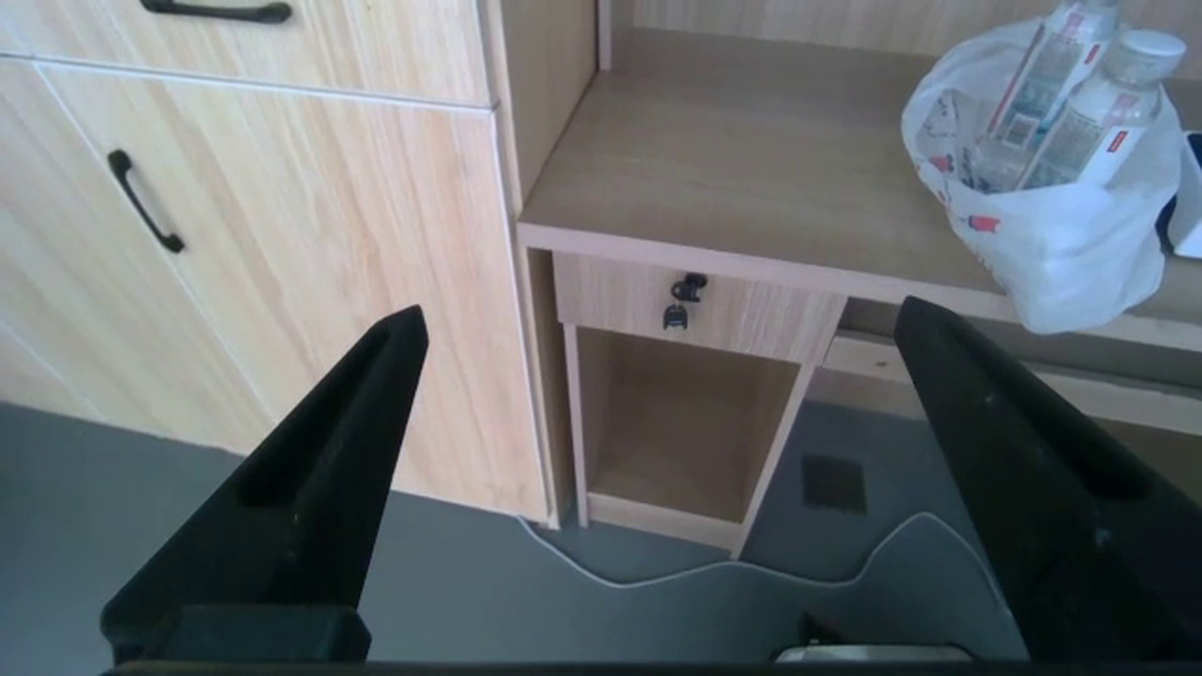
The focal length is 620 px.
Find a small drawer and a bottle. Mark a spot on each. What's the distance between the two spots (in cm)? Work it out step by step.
Small drawer: at (754, 318), depth ≈ 57.1 cm
Bottle: at (1112, 109), depth ≈ 39.7 cm
Gap across the image ≈ 22.6 cm
Depth gap = 57.1 − 39.7 = 17.4 cm
Distance = √(gap across the image² + depth gap²) = √(22.6² + 17.4²) = 28.5 cm
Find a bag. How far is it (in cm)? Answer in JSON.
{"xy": [1062, 241], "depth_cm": 42.3}
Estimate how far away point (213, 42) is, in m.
0.479
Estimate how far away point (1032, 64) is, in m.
0.514
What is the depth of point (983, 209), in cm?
45.4
